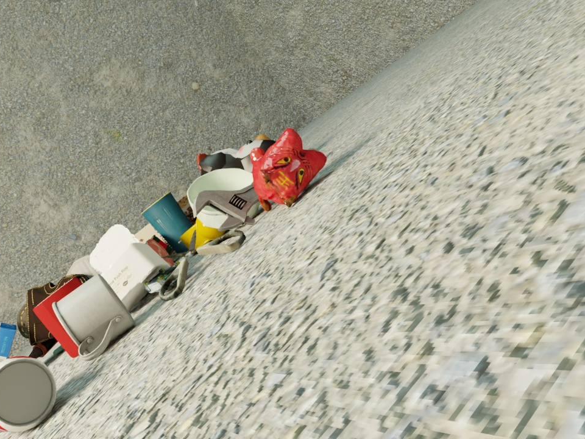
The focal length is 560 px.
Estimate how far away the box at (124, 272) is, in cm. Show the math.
Edges: (95, 246), (146, 293)
Physical size across the line of sight ~ 10.9 cm
Size in the image = sqrt((146 - 95)**2 + (293 - 246)**2) = 69 px
Depth = focal length * physical size / size in the image = 560 * 10.9 / 69 = 88.5 cm
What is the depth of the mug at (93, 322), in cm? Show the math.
Edges: (63, 347), (124, 306)
Physical size across the line of sight ~ 9.0 cm
Size in the image = sqrt((124 - 63)**2 + (347 - 306)**2) = 73 px
Depth = focal length * physical size / size in the image = 560 * 9.0 / 73 = 69.0 cm
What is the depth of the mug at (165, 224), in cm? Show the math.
Edges: (150, 205), (186, 250)
Physical size across the line of sight ~ 12.3 cm
Size in the image = sqrt((186 - 150)**2 + (250 - 205)**2) = 58 px
Depth = focal length * physical size / size in the image = 560 * 12.3 / 58 = 118.8 cm
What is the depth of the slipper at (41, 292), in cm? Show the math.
Edges: (73, 275), (31, 345)
Physical size across the line of sight ~ 15.1 cm
Size in the image = sqrt((73 - 31)**2 + (345 - 275)**2) = 82 px
Depth = focal length * physical size / size in the image = 560 * 15.1 / 82 = 103.1 cm
